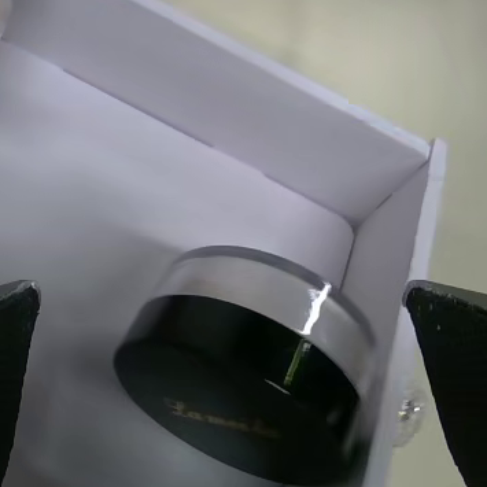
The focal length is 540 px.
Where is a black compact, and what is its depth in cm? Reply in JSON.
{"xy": [247, 354], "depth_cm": 10.1}
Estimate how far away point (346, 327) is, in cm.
11.2
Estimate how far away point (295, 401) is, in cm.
10.1
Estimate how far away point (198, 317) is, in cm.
10.7
